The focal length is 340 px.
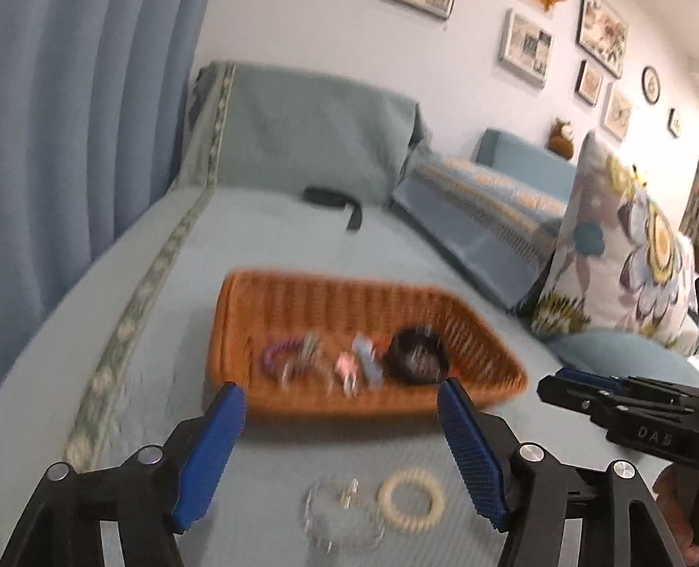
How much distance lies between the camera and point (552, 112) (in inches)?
55.21

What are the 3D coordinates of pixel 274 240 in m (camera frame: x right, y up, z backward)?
(-0.146, 0.085, -0.659)

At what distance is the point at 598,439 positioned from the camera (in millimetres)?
325

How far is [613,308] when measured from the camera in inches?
18.90

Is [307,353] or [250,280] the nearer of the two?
[307,353]

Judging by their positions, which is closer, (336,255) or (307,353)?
(307,353)

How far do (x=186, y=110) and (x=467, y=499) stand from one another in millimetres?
1313

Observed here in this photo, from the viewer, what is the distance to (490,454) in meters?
0.074

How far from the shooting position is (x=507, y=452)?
0.244 feet

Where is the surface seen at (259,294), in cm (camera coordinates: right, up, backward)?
(-10.0, -1.1, -37.1)

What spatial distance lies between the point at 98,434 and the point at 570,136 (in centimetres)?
202.6

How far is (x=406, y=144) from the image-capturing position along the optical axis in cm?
119.9

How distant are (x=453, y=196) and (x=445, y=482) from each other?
80.6cm

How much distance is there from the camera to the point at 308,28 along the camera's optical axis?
1043 mm

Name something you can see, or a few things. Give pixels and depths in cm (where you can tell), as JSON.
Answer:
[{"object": "clear bracelet", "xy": [338, 516]}, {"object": "purple coil", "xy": [282, 357], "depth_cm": 32.4}, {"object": "wicker basket", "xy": [477, 360], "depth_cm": 36.1}, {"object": "cream ring", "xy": [413, 499]}, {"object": "blue clip", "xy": [365, 360], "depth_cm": 33.6}, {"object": "bed", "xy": [399, 242], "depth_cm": 84.4}]

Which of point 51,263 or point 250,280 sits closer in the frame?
point 250,280

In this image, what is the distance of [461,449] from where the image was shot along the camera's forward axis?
0.297ft

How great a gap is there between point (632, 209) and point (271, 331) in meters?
0.611
